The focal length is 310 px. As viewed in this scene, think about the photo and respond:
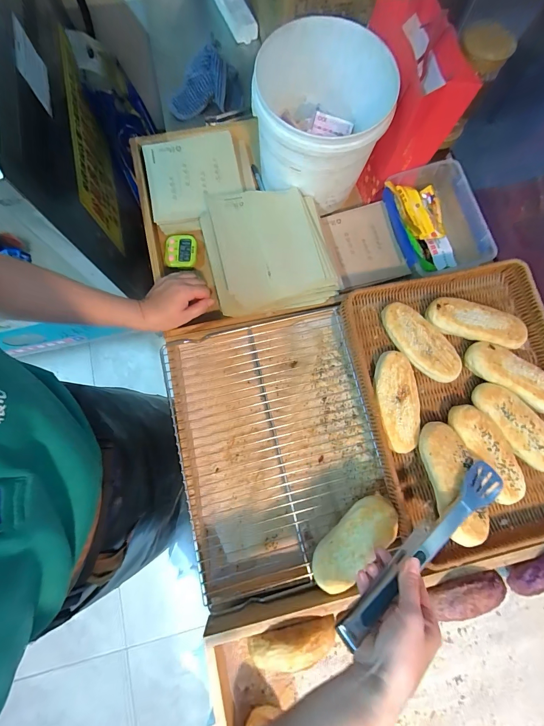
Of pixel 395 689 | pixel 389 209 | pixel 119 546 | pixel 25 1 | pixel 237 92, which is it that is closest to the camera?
pixel 395 689

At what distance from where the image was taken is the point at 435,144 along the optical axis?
1.709 feet

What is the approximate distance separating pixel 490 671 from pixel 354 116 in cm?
95.8

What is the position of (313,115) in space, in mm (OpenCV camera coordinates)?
(80, -479, 595)

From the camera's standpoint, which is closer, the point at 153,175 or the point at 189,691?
the point at 153,175

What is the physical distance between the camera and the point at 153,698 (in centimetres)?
102.7

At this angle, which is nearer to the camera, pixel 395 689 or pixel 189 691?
pixel 395 689

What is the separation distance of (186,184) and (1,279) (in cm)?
37.4

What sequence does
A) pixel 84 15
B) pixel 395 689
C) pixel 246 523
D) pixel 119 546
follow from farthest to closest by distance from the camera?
pixel 84 15 > pixel 246 523 > pixel 119 546 > pixel 395 689

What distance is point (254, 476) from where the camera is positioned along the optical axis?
506 mm

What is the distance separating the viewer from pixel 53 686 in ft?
3.455

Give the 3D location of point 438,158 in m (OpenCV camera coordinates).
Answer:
(0.303, -0.371, 0.559)

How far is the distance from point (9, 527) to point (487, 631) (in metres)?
0.649

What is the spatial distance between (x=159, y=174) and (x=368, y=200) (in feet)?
1.329

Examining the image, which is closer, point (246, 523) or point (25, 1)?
point (246, 523)

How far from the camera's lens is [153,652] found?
1125mm

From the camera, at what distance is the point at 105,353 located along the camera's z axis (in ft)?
4.174

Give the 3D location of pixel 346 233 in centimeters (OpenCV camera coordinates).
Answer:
(14.3, -24.7, 58.6)

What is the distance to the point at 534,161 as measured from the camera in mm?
1290

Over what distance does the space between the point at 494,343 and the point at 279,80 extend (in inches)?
22.44

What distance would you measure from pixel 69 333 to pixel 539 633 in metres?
1.365

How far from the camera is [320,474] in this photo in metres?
0.514

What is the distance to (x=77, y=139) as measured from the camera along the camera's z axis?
2.664 feet
